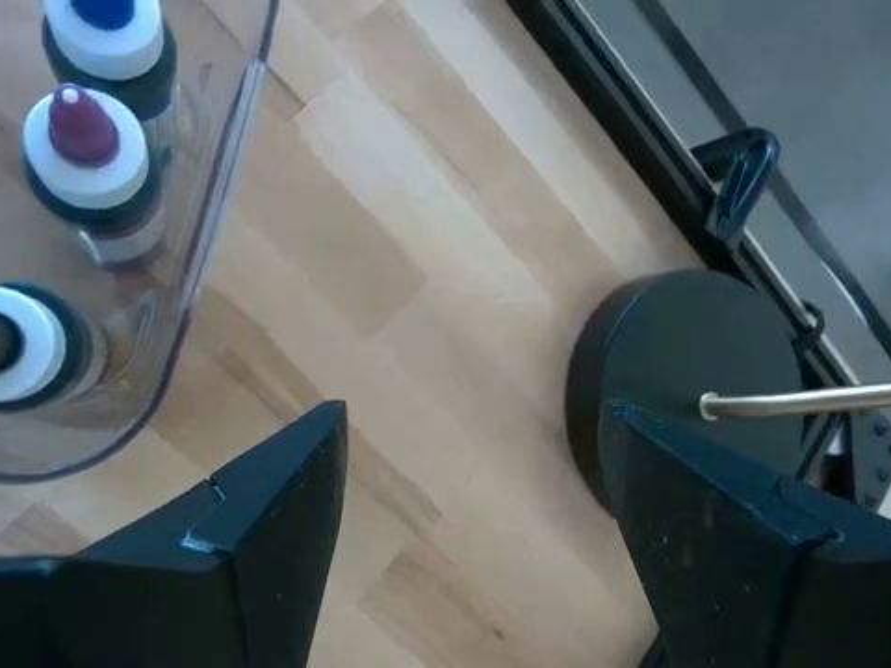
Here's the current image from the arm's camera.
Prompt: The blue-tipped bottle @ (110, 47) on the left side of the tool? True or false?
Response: True

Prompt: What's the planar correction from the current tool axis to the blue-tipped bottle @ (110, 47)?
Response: It's 0.093 m to the left and 0.070 m up in the gripper's frame.

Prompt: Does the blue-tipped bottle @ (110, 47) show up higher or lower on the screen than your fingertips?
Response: In the picture, the blue-tipped bottle @ (110, 47) appears higher than the fingertips.

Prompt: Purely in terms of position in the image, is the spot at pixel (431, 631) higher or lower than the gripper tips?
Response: In the image, the spot at pixel (431, 631) appears lower than the gripper tips.

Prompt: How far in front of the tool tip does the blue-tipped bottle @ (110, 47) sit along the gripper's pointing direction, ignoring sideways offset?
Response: 0.073 m ahead.

